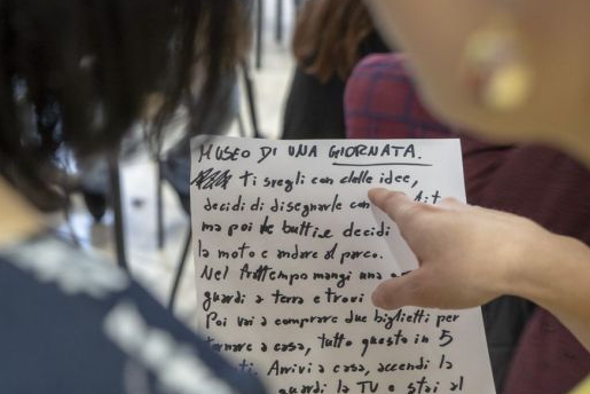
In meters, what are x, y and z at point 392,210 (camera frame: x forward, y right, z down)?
(0.65, 0.08, 0.01)

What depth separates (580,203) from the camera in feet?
2.53

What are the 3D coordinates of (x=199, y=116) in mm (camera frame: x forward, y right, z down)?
(432, -52, -44)

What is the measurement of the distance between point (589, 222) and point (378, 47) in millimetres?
608

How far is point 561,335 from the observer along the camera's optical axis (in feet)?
2.53

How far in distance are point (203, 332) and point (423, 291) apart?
187mm

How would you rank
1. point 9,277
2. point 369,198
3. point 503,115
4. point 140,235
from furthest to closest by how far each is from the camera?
point 140,235
point 369,198
point 9,277
point 503,115

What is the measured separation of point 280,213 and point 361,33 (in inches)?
26.1

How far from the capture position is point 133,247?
2295 mm

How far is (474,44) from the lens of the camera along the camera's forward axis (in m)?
0.26

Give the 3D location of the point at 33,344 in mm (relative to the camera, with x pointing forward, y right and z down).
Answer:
(327, -108, 61)

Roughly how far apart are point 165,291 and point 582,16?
6.10ft

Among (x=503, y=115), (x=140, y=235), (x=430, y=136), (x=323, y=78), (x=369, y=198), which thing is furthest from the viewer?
(x=140, y=235)

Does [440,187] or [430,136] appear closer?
[440,187]

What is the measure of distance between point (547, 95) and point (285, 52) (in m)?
3.65

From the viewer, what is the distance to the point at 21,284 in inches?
13.1

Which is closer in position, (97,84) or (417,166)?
(97,84)

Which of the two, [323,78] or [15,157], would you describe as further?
[323,78]

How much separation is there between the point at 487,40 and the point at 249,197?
16.1 inches

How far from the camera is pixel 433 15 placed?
268mm

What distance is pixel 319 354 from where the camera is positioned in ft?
2.24

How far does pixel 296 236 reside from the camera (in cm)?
66

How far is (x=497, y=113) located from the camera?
0.88 feet
